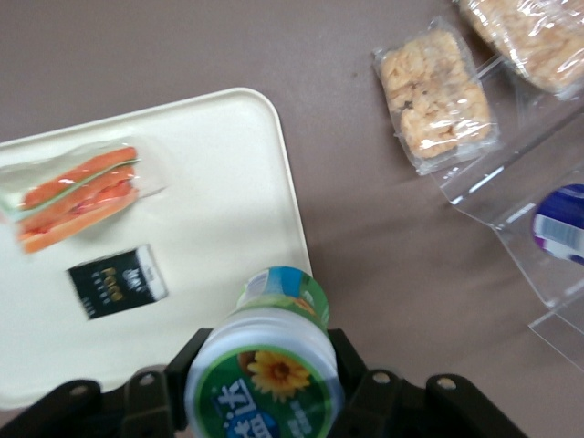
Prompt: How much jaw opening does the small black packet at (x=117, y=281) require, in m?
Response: 0.053

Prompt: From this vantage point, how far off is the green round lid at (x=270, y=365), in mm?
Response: 116

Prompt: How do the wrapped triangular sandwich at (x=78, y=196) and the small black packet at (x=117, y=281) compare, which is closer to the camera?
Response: wrapped triangular sandwich

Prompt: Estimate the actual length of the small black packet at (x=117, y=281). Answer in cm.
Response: 7.5

